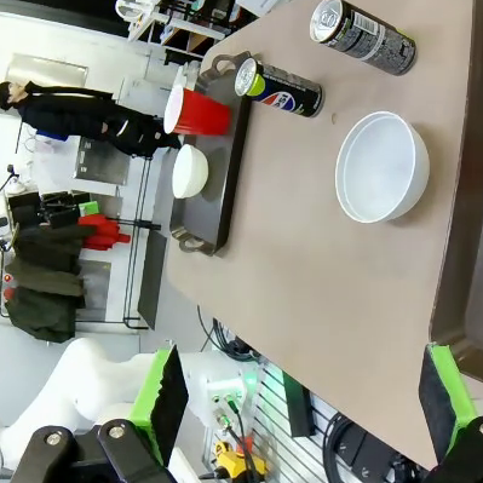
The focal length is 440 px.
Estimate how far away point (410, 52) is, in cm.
44.3
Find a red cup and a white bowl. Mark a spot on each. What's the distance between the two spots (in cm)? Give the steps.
Red cup: at (191, 113), depth ≈ 76.0 cm
White bowl: at (383, 164), depth ≈ 46.9 cm
Offset across the image ≈ 31.6 cm
Depth offset = 76.0 − 46.9 = 29.1 cm
Distance = √(offset across the image² + depth offset²) = √(31.6² + 29.1²) = 43.0 cm
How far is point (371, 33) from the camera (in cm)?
40.9
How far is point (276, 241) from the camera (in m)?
0.644
